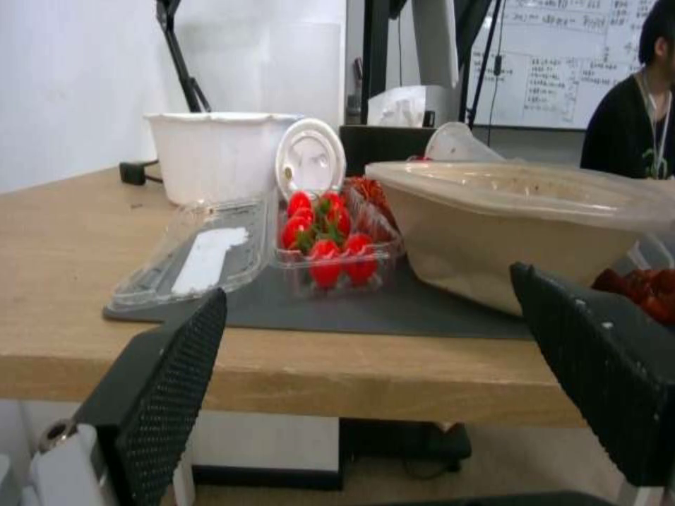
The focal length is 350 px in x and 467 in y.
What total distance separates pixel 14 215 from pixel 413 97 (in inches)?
26.45

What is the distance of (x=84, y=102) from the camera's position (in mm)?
796

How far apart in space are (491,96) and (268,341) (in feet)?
8.777

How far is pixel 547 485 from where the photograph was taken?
42.30 inches

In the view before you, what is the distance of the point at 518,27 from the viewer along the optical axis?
235.4 cm

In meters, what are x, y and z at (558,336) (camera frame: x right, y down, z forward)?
(0.061, 0.017, 0.094)

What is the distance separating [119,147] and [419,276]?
82.3 cm

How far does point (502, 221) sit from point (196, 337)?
0.549ft

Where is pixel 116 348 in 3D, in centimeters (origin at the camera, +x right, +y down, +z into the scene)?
(-12.6, 4.1, 19.5)

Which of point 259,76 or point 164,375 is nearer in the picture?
point 164,375

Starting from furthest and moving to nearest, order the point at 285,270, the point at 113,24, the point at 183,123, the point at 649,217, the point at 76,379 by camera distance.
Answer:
1. the point at 113,24
2. the point at 183,123
3. the point at 285,270
4. the point at 76,379
5. the point at 649,217

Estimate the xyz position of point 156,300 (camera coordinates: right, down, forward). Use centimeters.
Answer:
(-11.9, 2.4, 22.7)

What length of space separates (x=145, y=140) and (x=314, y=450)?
2.529ft

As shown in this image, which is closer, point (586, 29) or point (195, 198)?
point (195, 198)

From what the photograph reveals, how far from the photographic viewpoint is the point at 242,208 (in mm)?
427

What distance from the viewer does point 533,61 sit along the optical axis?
7.876ft

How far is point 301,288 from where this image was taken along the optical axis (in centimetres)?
24.9

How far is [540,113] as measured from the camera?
2479mm

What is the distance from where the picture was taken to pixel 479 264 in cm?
22.5

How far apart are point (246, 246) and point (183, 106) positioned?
0.615m

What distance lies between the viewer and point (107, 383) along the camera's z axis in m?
0.074

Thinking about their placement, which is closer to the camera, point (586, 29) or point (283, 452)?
point (283, 452)

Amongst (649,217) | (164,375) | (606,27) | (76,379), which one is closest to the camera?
(164,375)
